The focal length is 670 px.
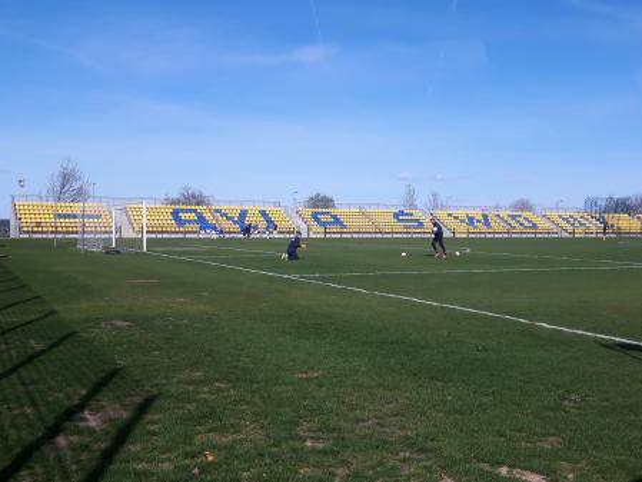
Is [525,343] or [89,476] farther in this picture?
[525,343]

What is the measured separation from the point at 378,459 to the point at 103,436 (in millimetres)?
2151

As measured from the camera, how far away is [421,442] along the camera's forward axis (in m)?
5.22

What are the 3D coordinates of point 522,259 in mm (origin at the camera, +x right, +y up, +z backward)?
(9287, -857, -30900)

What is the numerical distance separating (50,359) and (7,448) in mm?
3267

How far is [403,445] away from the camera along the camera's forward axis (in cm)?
516

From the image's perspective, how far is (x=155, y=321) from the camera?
37.2ft

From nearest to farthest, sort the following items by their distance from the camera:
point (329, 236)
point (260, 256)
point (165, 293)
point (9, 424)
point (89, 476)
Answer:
point (89, 476) → point (9, 424) → point (165, 293) → point (260, 256) → point (329, 236)

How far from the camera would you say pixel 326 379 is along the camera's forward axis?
23.8ft

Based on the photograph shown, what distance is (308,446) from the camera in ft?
16.7

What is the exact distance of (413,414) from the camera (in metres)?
5.98

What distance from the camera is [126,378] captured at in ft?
23.6

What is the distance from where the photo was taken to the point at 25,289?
16.1 meters

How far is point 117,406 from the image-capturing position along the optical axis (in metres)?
6.10

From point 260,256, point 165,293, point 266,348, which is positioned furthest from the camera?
point 260,256

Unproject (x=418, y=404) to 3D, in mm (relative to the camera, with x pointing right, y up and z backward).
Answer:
(914, -1532, -6310)

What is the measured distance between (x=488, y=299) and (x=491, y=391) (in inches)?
334

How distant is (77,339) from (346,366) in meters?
4.06

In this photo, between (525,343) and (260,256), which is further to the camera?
(260,256)

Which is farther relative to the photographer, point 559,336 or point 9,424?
point 559,336

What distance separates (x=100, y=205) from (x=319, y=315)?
204ft

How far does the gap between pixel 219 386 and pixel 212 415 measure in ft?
3.31

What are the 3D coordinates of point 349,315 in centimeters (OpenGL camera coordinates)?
(52, -136, -1233)
